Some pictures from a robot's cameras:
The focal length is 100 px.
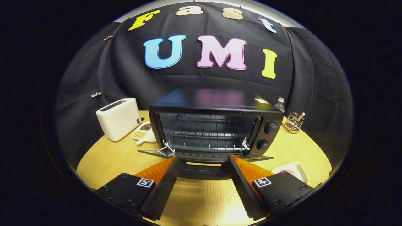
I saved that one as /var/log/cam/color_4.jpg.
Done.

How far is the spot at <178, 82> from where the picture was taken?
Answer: Around 65.0 cm.
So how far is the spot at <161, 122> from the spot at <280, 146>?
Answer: 43.1 cm or so.
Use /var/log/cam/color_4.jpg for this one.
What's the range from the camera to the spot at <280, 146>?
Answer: 31.1 cm or so.
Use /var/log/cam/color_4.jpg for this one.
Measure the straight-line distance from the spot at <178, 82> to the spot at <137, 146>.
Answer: Straight line: 52.4 cm.
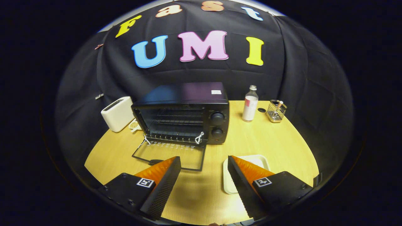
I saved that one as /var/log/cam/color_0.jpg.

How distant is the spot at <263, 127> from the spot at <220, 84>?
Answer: It comes to 29.0 cm.
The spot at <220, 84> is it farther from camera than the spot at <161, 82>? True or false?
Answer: false
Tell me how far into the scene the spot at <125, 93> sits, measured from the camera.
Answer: Its depth is about 72.3 cm.
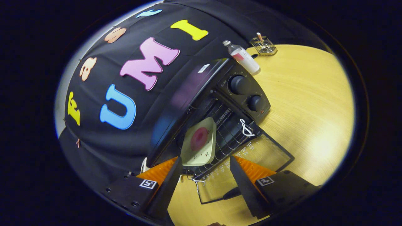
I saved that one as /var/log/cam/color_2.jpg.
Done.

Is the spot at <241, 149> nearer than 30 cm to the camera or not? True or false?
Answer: true
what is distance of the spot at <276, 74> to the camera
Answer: Somewhere near 26.1 cm.
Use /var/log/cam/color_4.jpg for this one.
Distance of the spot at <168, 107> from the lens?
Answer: 20.2 cm.
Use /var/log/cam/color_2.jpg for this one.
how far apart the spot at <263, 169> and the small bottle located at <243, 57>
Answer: It comes to 37.7 cm.
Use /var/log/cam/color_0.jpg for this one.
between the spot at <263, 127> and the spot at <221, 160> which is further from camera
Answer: The spot at <263, 127> lies farther out.
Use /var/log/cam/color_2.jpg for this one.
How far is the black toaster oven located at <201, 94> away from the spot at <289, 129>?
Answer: Roughly 21.0 cm.
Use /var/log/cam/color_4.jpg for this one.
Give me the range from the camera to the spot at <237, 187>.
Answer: Close to 7.9 cm.
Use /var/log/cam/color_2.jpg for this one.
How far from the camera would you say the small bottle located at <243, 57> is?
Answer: Maybe 28.8 cm.
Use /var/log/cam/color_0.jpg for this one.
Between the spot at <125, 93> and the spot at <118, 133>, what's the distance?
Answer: About 50.4 cm.
